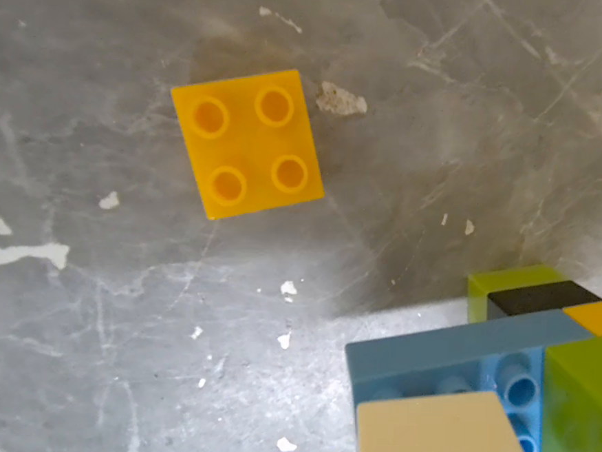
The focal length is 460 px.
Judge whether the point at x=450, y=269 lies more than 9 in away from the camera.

no

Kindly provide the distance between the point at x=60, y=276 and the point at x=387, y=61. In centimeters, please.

about 11.3 cm

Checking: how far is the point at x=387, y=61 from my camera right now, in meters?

about 0.145 m

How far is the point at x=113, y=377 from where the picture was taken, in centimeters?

about 16.3 cm

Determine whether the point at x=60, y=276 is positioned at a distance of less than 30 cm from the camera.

yes

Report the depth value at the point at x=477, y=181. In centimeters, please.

about 15.1 cm

